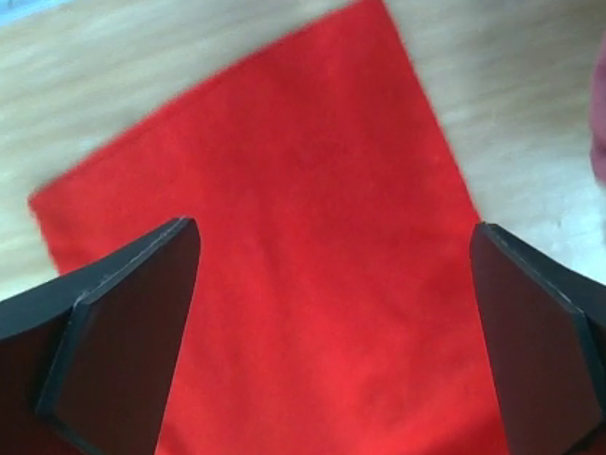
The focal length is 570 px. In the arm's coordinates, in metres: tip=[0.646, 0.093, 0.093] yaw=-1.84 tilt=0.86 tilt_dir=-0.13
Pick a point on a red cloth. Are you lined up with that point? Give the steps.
Red cloth: at (333, 390)
Spot straight below the gripper: (361, 208)
Gap right in the picture: about -0.011 m
Gap up in the picture: about -0.072 m
Picture right, in the arm's axes = (cos(yaw), sin(yaw)) = (cos(-1.84), sin(-1.84)) = (-0.266, -0.964)
Picture up, in the arm's axes = (-sin(yaw), cos(yaw)) = (0.964, -0.266)
Move = gap right * picture right + gap up * picture up = -0.011 * (-0.266, -0.964) + (-0.072) * (0.964, -0.266) = (-0.066, 0.030) m
New position = tip + move = (0.646, 0.093) + (-0.066, 0.030) = (0.580, 0.123) m
Length of the move = sqrt((-0.066)^2 + 0.030^2) = 0.072 m
Lined up (within 0.02 m)? 0.072 >= 0.02, so no
